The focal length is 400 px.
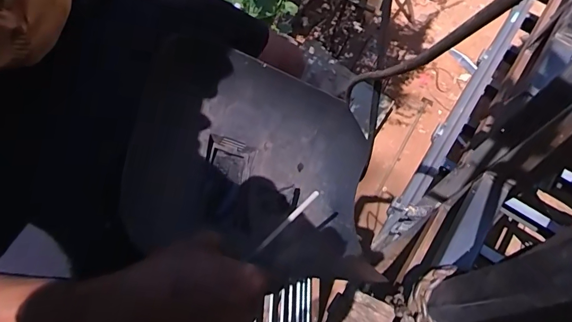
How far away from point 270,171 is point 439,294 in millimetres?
294

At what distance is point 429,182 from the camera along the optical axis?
6.099ft

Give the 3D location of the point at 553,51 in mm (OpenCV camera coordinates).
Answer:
(553, -225, 830)

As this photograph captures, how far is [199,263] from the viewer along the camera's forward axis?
29.0 centimetres

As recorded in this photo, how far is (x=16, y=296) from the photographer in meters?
0.272

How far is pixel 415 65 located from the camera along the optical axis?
483 mm

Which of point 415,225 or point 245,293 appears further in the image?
point 415,225

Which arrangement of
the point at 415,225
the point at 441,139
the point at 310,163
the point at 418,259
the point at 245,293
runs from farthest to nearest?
the point at 441,139 → the point at 415,225 → the point at 418,259 → the point at 310,163 → the point at 245,293

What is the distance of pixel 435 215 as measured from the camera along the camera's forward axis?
0.917 meters

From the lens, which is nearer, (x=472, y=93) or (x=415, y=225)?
(x=415, y=225)

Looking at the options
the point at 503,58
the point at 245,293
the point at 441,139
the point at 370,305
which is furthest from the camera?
the point at 503,58

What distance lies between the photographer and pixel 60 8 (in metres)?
0.384

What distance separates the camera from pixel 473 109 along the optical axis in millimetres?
2172

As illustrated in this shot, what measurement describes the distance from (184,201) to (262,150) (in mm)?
119

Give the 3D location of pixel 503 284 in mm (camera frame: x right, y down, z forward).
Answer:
(220, 125, 406)

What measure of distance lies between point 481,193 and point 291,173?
15.34 inches

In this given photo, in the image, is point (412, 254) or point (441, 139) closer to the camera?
point (412, 254)

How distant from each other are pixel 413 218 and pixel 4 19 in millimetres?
1149

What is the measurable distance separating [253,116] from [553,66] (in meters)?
0.677

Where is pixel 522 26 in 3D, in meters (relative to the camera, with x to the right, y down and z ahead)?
(1.392, -0.789, 2.365)

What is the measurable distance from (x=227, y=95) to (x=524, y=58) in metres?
0.974

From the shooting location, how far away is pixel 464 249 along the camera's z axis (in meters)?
0.664

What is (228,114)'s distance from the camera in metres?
0.489
